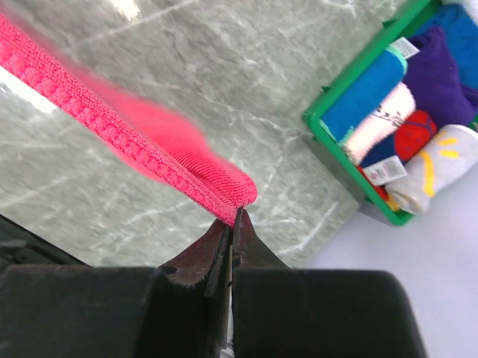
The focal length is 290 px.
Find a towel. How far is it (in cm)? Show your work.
Position in the image: (362, 97)
Edge pixels: (329, 133), (401, 55)
Span in pixels = √((401 - 329)² + (133 - 55)²) = 106 px
Physical span ≈ 13.0 cm
Depth = focal length · physical span / span in pixels = 290 · 13.0 / 106 = 35.6 cm
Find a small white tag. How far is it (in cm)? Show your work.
Position in the image: (389, 169)
Edge pixels: (368, 178), (401, 164)
Span in pixels = √((401 - 368)² + (178 - 164)²) = 36 px
Physical span ≈ 4.8 cm
Depth = focal length · physical span / span in pixels = 290 · 4.8 / 36 = 38.7 cm
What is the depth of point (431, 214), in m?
0.438
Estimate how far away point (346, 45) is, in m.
0.414
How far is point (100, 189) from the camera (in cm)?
38.1
